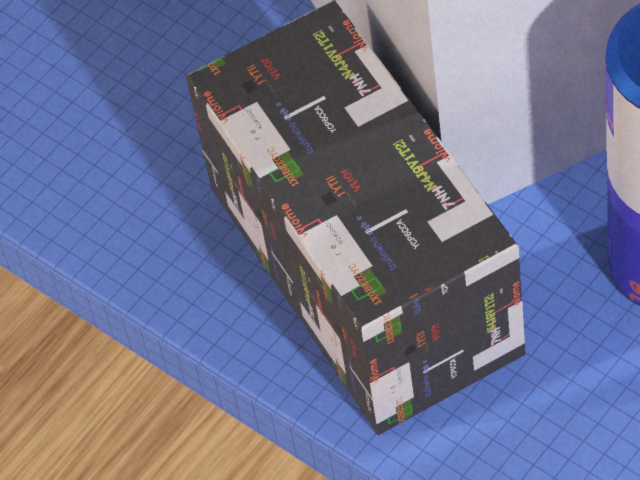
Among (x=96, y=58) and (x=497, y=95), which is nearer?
(x=497, y=95)

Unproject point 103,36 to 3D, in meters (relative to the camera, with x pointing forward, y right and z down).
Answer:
(1.120, -0.087, -0.082)

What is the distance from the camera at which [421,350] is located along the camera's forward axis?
97.8 cm

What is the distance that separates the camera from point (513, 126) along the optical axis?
1025mm

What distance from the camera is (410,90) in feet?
3.36

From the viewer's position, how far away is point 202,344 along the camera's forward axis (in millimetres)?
1037

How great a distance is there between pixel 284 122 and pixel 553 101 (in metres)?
0.10

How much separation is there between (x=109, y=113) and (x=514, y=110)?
6.88 inches

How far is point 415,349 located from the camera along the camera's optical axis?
97.5 centimetres

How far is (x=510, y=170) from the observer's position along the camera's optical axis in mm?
1048

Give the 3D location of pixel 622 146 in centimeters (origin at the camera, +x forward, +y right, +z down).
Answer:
(94.7, 10.3, -3.2)

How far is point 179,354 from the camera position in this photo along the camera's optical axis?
103.9cm

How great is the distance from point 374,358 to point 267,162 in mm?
81

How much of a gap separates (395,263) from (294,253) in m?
0.04

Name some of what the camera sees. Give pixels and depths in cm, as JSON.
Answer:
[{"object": "box", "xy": [359, 216], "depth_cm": 97.0}]

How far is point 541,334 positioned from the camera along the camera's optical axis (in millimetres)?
1026

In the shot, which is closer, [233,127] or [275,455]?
[233,127]

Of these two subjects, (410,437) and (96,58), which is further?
(96,58)
